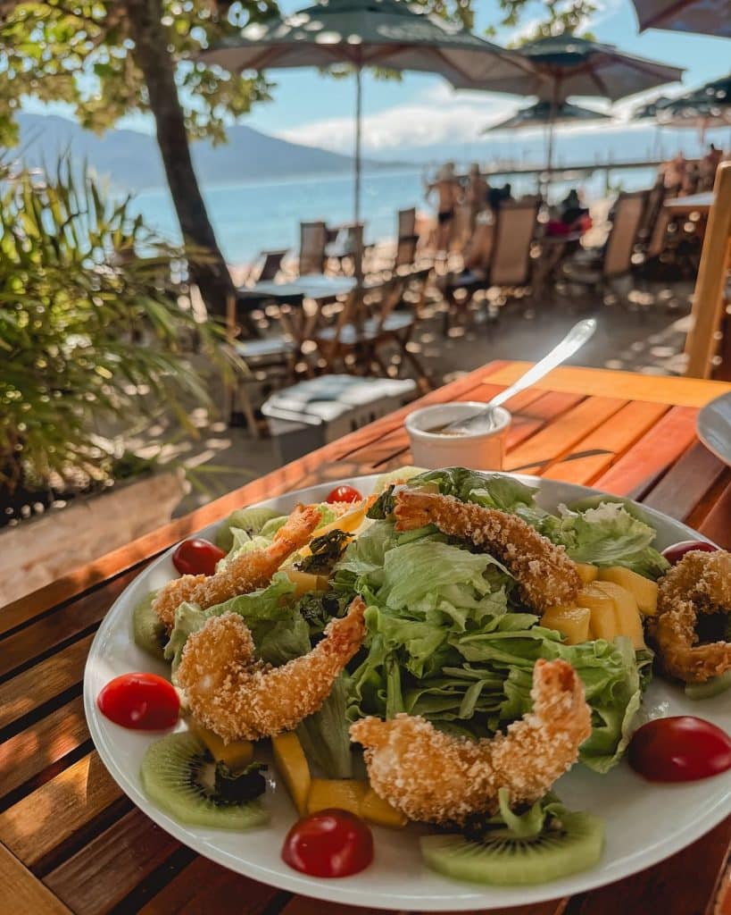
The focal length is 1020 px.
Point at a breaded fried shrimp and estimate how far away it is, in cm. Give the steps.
Position in the image: (477, 764)
Endpoints: (372, 784), (589, 720)
Apparent span = √((589 - 372)² + (784 - 720)²) = 226 px
Physical span ≈ 6.9 cm
Depth = focal length · physical span / apparent span = 1020 · 6.9 / 226 = 31.1 cm
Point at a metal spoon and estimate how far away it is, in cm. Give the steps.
Position in the image: (526, 380)
Endpoints: (452, 432), (594, 323)
Apparent span = √((594 - 452)² + (432 - 323)²) = 179 px
Physical span ≈ 9.8 cm
Depth = focal length · physical span / apparent span = 1020 · 9.8 / 179 = 55.8 cm
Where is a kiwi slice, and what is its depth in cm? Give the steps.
Position in the image: (519, 852)
Endpoints: (426, 862), (603, 842)
Apparent span = √((603 - 426)² + (862 - 842)²) = 178 px
Physical span ≈ 5.3 cm
Depth = focal length · physical span / apparent span = 1020 · 5.3 / 178 = 30.4 cm
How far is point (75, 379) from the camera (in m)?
0.79
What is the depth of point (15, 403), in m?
0.73
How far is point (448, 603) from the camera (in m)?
0.34
